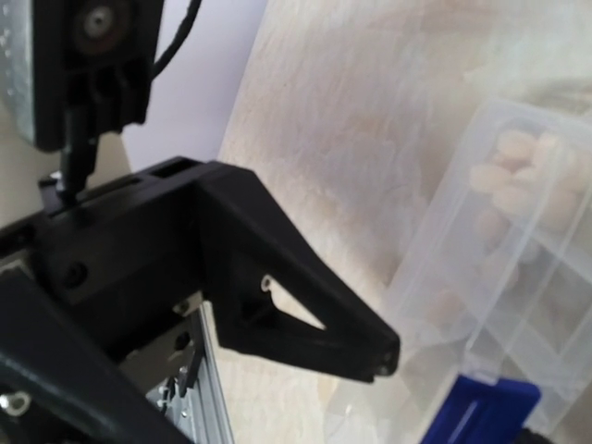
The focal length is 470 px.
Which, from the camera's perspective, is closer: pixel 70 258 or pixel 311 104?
pixel 70 258

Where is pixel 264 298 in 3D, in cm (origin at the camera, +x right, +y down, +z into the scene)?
(-1.0, 2.7, 16.9)

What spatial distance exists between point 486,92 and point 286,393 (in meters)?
0.191

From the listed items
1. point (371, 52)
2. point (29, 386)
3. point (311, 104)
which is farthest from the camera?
point (311, 104)

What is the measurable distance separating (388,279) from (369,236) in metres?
0.030

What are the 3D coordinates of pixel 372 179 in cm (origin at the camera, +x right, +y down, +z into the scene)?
(3.9, -2.1, 22.7)

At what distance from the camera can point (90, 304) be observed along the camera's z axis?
0.132 m

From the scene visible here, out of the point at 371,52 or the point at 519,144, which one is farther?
the point at 371,52

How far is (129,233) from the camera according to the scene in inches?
5.21

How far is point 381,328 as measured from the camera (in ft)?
0.393

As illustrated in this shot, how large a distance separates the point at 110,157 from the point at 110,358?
6.5 cm

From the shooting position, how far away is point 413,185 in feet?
0.630

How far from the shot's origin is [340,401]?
7.99 inches

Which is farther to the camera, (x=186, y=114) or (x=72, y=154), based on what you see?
(x=186, y=114)

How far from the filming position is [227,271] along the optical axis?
0.154 metres

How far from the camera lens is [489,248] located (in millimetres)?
142

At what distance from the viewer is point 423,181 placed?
0.612 ft

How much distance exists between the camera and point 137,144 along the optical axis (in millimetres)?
696

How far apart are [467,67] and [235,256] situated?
11.5cm

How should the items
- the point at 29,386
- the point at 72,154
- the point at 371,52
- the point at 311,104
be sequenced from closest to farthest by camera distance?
the point at 29,386 < the point at 72,154 < the point at 371,52 < the point at 311,104

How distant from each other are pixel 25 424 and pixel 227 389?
27.9 centimetres

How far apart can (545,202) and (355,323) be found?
6.5 centimetres

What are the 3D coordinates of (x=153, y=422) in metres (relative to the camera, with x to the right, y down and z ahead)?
(-0.027, 0.039, 0.086)
